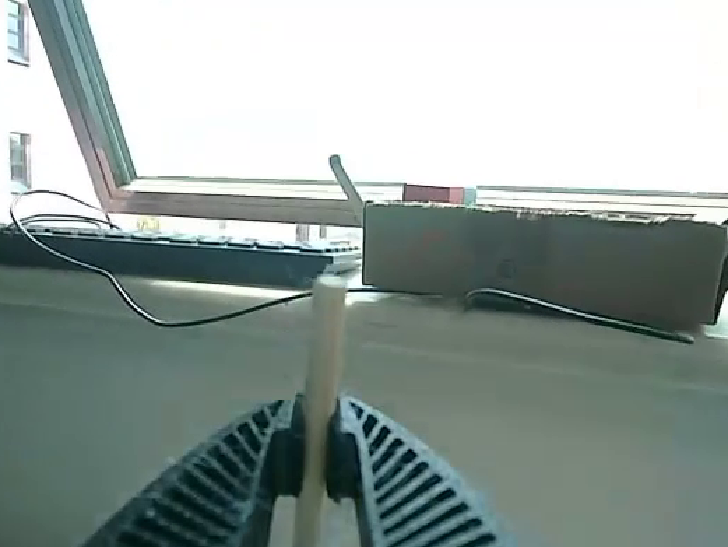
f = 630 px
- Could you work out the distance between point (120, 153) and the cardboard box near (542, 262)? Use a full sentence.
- Measured in 3D, the distance from point (120, 153) to the cardboard box near (542, 262) is 703mm.
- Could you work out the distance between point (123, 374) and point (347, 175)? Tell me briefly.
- Measured in 3D, the distance from point (123, 374) to point (347, 175) is 334mm.
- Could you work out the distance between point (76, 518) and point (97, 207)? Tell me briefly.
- Measured in 3D, the distance from point (76, 518) to point (97, 207) is 495mm.
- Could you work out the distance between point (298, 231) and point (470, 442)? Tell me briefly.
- Measured in 3D, the distance from point (298, 231) to point (470, 442) is 488mm.
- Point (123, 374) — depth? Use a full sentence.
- Seen from the camera, point (123, 374) lies at a depth of 436mm.
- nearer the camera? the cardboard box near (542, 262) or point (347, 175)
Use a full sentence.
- Of the cardboard box near (542, 262) and point (347, 175), the one in front from the camera's view is the cardboard box near (542, 262).
